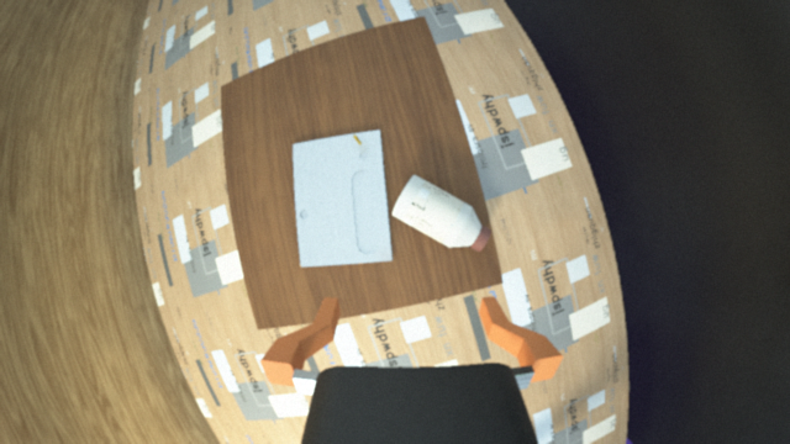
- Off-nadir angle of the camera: 6 degrees
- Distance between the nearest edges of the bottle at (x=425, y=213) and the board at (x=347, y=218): 11 millimeters
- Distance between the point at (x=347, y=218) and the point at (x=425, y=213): 109 millimeters
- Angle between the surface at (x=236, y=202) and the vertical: 89 degrees
